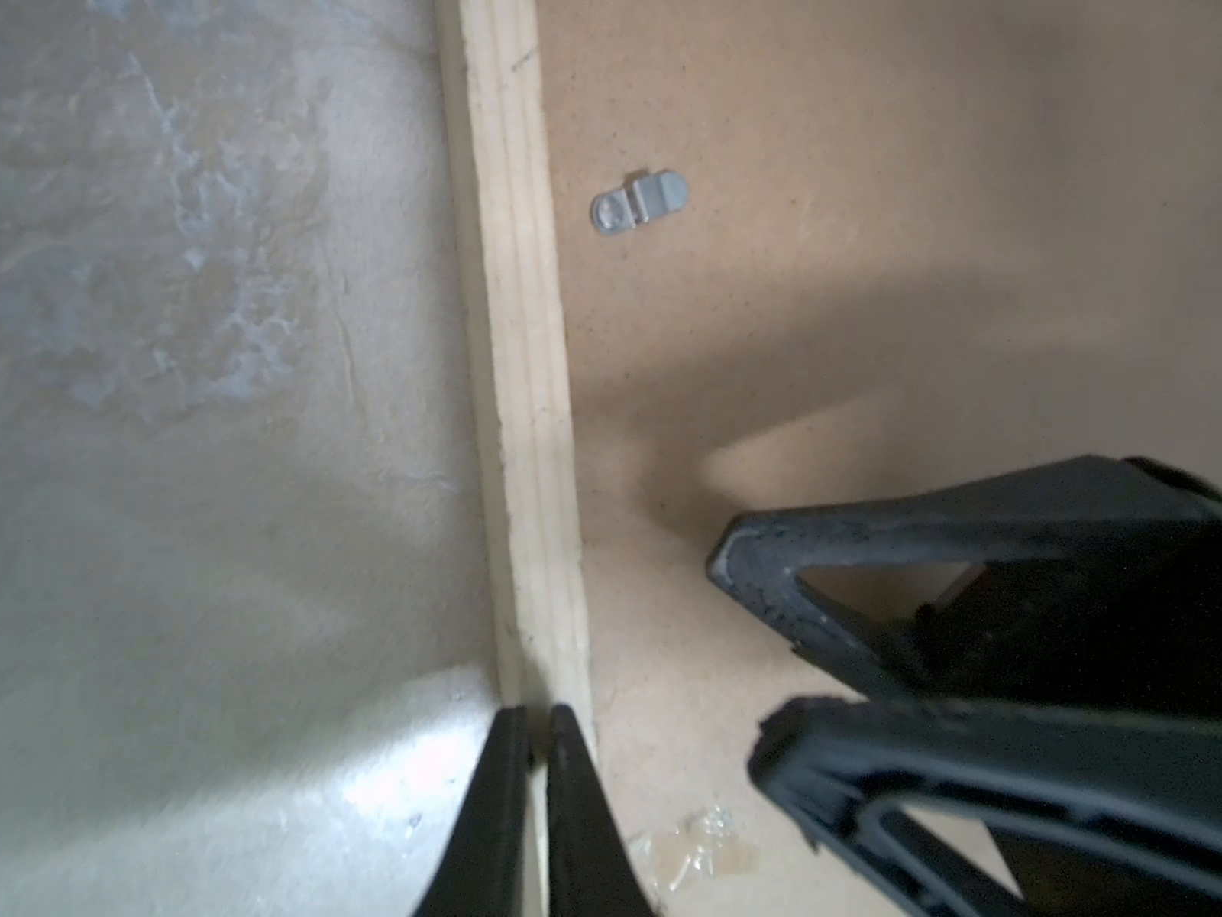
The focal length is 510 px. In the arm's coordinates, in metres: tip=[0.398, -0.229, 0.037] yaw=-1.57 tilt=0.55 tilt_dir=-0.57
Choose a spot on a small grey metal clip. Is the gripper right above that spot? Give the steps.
Small grey metal clip: pixel (652, 196)
Where the gripper would land: (502, 689)
Offset right in the image ≈ 0.034 m
Offset up in the image ≈ 0.104 m
Image right, in the arm's axes = (cos(yaw), sin(yaw)) = (cos(-1.57), sin(-1.57)) = (0.001, -1.000)
Image up, in the arm's axes = (-sin(yaw), cos(yaw)) = (1.000, 0.001)
Move = offset right · image right + offset up · image up = 0.034 · (0.001, -1.000) + 0.104 · (1.000, 0.001) = (0.104, -0.034) m
Target = tip + move = (0.398, -0.229) + (0.104, -0.034) = (0.502, -0.263) m
Length of the move = √(0.104² + (-0.034)²) = 0.109 m
Lined up (within 0.02 m)? 0.109 ≥ 0.02, so no
